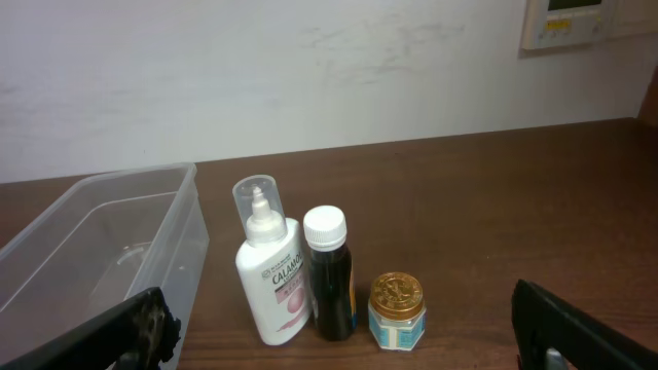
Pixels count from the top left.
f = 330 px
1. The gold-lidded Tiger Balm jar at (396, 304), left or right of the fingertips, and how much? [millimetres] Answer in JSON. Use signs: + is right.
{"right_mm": 49}
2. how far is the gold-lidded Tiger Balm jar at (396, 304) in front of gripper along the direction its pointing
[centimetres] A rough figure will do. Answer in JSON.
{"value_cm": 11}
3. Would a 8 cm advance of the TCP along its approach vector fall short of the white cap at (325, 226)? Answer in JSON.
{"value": true}
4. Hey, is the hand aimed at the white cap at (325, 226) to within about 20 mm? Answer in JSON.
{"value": false}
